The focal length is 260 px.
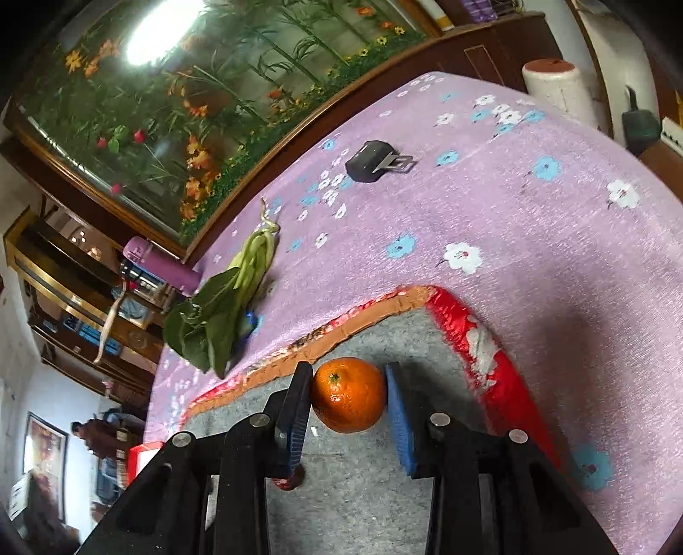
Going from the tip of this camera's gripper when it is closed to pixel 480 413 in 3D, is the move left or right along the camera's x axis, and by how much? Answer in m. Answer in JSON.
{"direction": "right", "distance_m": 0.060}

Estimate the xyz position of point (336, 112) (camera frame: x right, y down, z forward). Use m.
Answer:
(-0.031, -0.839, 0.938)

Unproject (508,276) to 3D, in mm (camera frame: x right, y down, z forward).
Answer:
(91, -15, 125)

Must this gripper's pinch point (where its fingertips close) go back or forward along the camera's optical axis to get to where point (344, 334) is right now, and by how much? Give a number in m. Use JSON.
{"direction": "forward", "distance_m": 0.038}

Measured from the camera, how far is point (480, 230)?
0.151 metres

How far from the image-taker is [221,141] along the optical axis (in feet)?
3.316

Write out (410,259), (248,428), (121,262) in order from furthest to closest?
(121,262), (410,259), (248,428)

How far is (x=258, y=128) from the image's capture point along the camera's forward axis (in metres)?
1.006

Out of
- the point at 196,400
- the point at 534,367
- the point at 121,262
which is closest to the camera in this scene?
the point at 534,367

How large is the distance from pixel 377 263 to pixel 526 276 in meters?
0.113

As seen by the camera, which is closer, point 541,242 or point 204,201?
point 541,242

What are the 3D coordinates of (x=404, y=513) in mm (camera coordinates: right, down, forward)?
(30, 103, 97)

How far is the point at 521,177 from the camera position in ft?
0.459

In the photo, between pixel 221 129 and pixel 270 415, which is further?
pixel 221 129

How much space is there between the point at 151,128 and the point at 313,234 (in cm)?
132.5

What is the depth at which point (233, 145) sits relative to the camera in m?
1.047

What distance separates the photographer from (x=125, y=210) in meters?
1.084

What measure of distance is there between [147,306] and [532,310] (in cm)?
136.4

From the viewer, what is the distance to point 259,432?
0.238 feet

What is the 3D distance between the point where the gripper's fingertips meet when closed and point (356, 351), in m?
0.033

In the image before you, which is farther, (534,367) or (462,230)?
(462,230)

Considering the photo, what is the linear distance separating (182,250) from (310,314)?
5.036 ft

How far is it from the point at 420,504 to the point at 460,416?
0.048 meters

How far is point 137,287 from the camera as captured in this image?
152.6cm

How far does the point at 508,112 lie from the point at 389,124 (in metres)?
0.188

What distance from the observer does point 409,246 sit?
18.9cm

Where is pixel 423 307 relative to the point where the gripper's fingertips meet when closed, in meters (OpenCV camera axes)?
(0.042, -0.034, 0.007)
